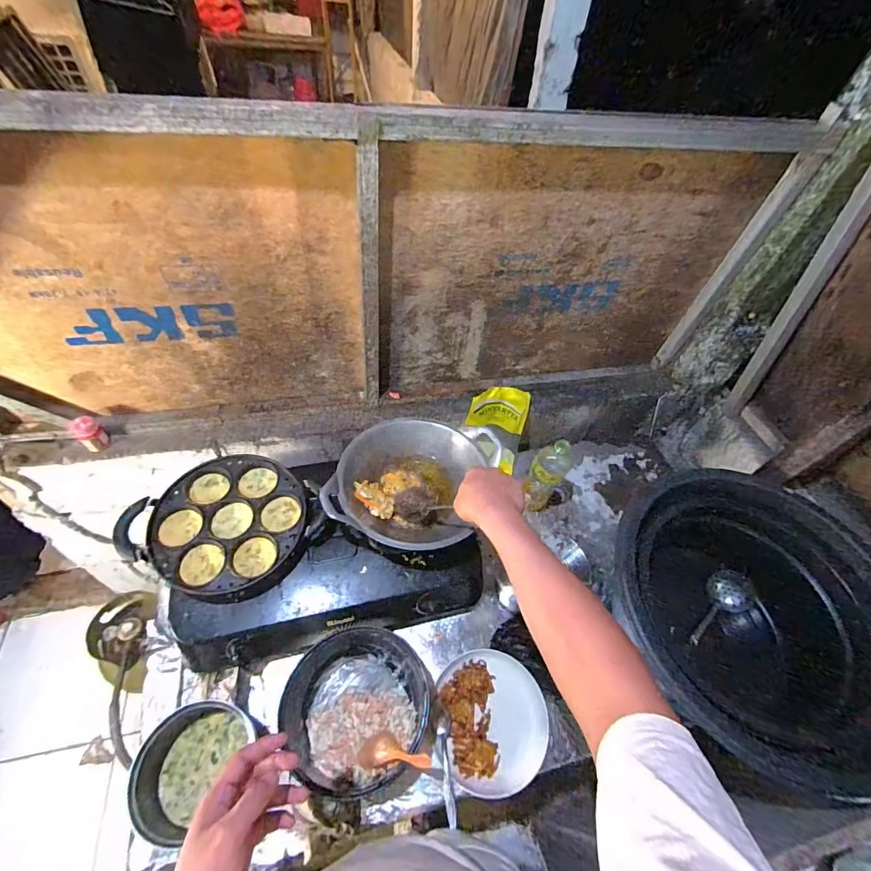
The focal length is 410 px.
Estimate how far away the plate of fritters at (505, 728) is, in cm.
77.5
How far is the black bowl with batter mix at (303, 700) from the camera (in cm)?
73.1
